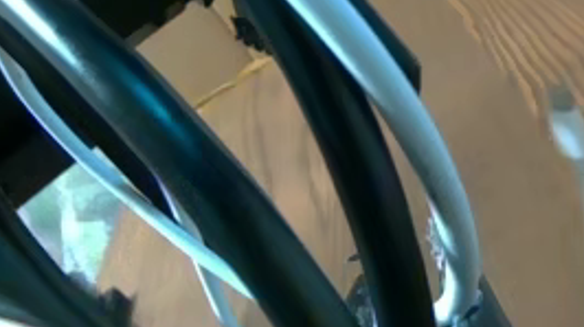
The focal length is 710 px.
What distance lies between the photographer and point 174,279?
66.1 cm

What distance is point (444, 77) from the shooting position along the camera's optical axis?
0.622 metres

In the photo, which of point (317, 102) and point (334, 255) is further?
point (334, 255)

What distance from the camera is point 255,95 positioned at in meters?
0.883

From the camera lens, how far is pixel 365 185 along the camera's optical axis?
72 mm

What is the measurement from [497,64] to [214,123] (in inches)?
16.41

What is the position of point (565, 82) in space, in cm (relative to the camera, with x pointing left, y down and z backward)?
(-20.3, -5.9, -50.3)

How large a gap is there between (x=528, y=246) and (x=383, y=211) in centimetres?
36.4

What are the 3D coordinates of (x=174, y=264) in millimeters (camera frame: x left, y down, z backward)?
(101, 88, -681)

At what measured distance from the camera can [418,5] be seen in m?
0.792

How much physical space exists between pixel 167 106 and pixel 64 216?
3.469 feet

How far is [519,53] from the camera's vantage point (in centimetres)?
57.4

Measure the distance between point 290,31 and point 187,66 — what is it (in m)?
0.912

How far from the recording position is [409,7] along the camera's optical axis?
2.627ft

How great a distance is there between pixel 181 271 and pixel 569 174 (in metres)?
0.365

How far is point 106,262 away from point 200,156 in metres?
0.747

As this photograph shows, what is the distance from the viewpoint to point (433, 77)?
636 millimetres

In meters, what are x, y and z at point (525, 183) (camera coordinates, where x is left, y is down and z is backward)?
(-0.152, 0.013, -0.451)

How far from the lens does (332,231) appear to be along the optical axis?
0.556 metres
